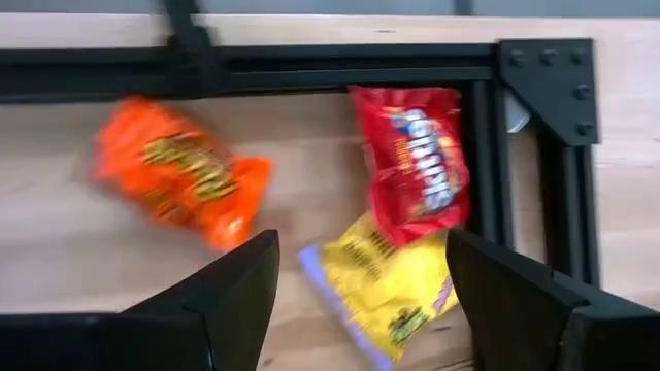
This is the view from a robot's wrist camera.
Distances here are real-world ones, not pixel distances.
how far point (444,280) from point (174,37)
Tell me briefly.
roughly 18.1cm
Depth comparison between point (454,122) and point (580,14): which is farther? Tell me briefly.
Point (580,14) is deeper.
Farther one, point (640,49) or point (174,37)? Tell me briefly.
That's point (640,49).
Which is the more faraway one, point (630,238) or point (250,326)? Tell me briefly.
The more distant is point (630,238).
Estimate how far from the lens point (444,280) is. Tell me briefly.
Looks like 18.7cm.
What is the direct line distance between point (580,14) and point (640,49)? Tell me briefly.
That's roughly 4.4cm.
